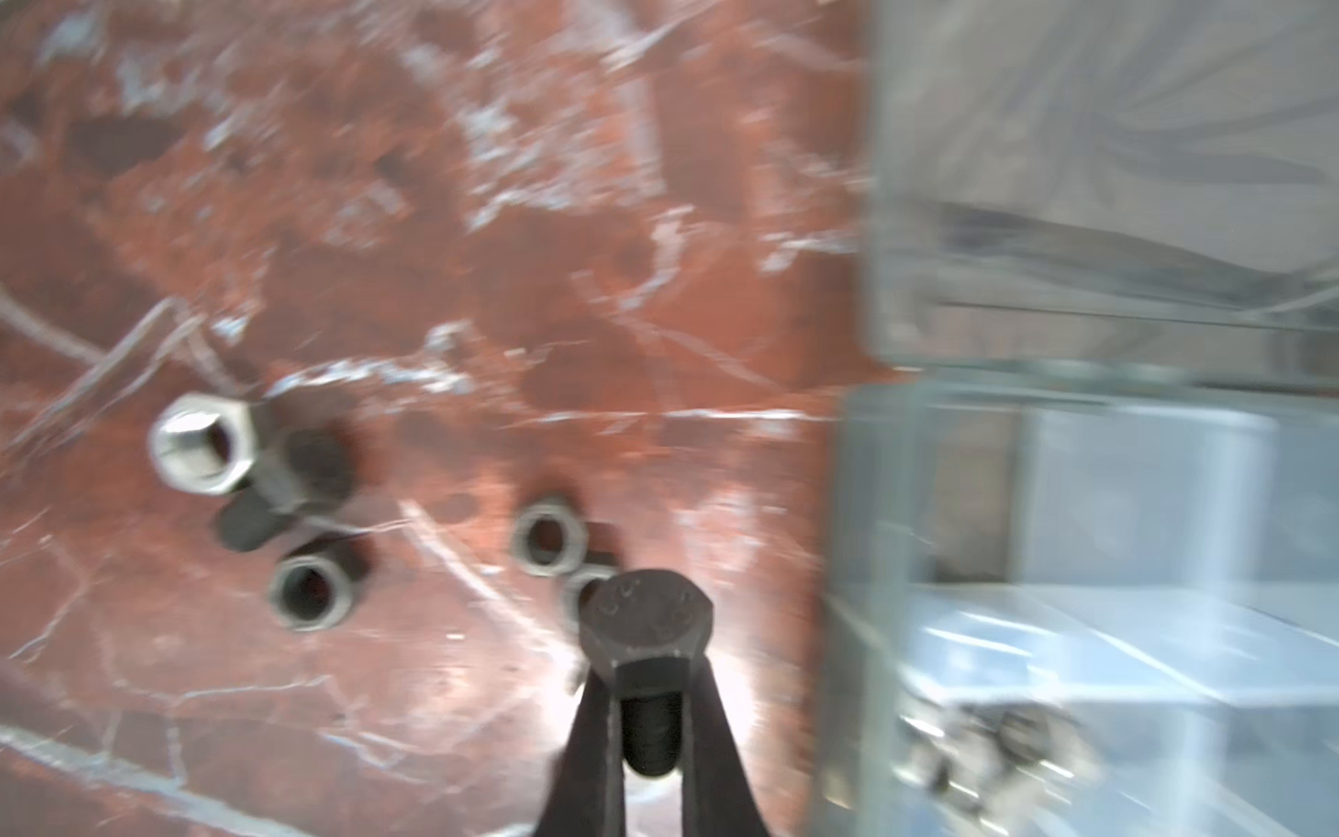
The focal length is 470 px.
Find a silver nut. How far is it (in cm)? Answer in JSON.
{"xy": [211, 431], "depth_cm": 13.2}
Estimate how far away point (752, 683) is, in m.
0.159
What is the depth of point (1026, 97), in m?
0.153
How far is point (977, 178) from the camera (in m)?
0.153
